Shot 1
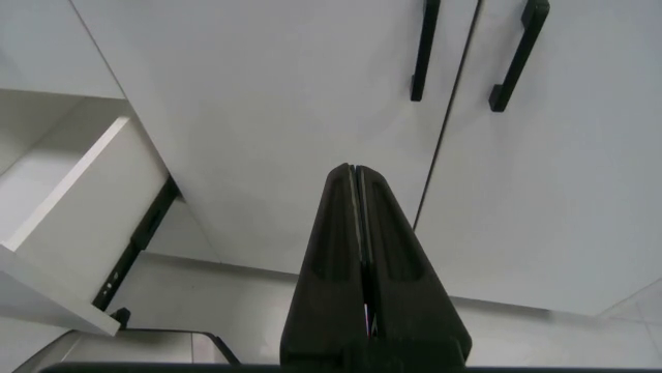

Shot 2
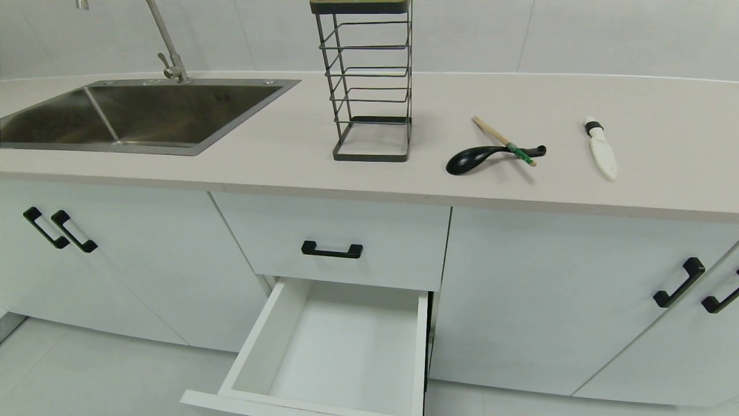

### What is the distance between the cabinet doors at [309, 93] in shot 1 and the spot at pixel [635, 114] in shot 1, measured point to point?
33.3 cm

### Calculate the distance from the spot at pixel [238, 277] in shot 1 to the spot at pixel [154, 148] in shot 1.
41.9 cm

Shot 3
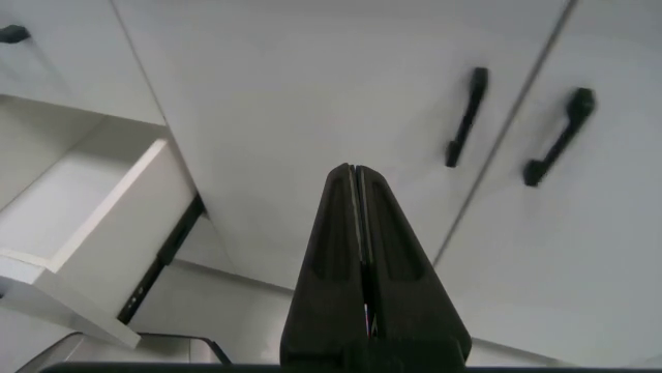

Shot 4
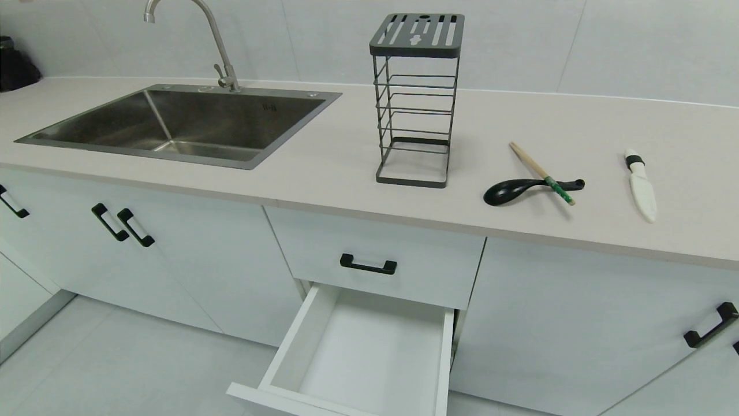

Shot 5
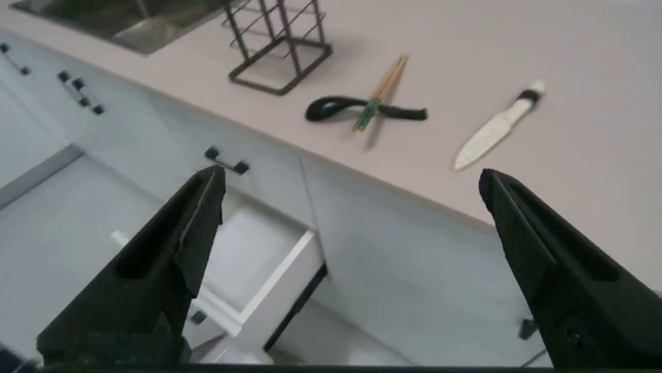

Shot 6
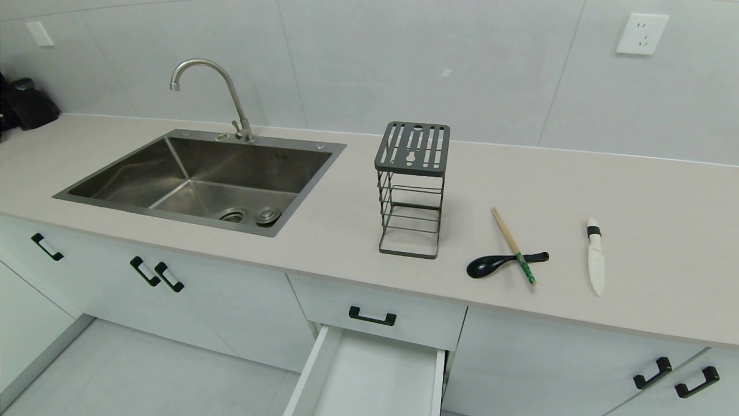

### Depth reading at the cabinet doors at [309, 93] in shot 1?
37.6 cm

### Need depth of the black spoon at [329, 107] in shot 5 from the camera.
46.8 cm

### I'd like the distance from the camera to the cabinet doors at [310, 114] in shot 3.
36.9 cm

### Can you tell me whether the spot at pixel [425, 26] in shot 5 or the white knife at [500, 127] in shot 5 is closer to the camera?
The white knife at [500, 127] in shot 5

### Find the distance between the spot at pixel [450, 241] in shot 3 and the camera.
48.9 cm

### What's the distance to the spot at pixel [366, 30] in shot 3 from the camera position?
28.3 cm

